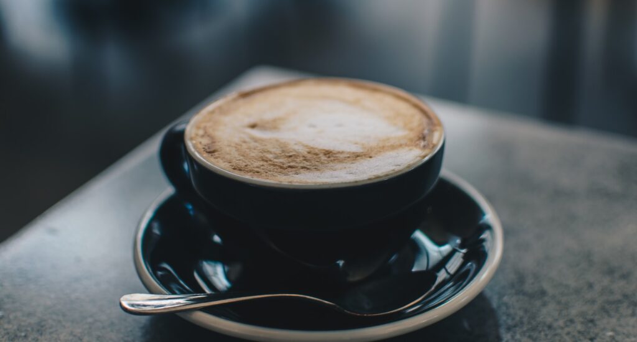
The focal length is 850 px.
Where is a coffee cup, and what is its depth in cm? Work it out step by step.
Location: (297, 132)
Edge pixels: (162, 160), (443, 149)
Size in the image = sqrt((443 - 162)^2 + (160 - 149)^2) = 281 px
Actual size: about 11.3 cm
Depth = focal length * actual size / size in the image = 850 * 11.3 / 281 = 34.2 cm
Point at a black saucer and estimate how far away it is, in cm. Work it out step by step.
Location: (303, 320)
Edge pixels: (140, 277), (499, 257)
Size in the image = sqrt((499 - 140)^2 + (277 - 257)^2) = 360 px
Actual size: about 14.6 cm
Depth = focal length * actual size / size in the image = 850 * 14.6 / 360 = 34.5 cm
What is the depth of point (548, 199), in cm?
44.0
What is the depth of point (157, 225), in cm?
36.4
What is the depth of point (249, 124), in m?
0.37
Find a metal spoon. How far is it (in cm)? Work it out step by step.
Location: (344, 303)
Edge pixels: (122, 308), (458, 267)
Size in the image = sqrt((458 - 122)^2 + (308 - 267)^2) = 338 px
Actual size: about 13.3 cm
Depth = focal length * actual size / size in the image = 850 * 13.3 / 338 = 33.4 cm
